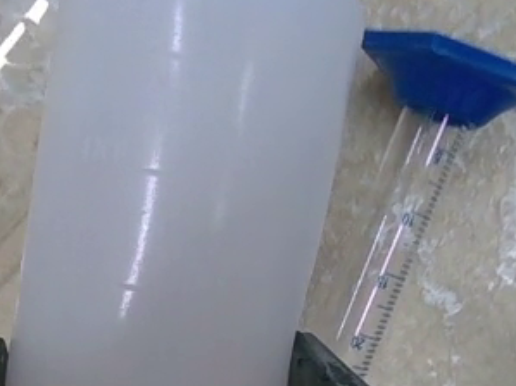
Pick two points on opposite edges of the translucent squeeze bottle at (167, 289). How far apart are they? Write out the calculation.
Actual size ~ 5.0 cm
Endpoints: (23, 268), (301, 309)
Size in the image = sqrt((301 - 23)**2 + (309 - 268)**2) = 281 px
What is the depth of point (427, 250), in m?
0.248
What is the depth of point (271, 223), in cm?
12.6
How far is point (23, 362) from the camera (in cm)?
13.2
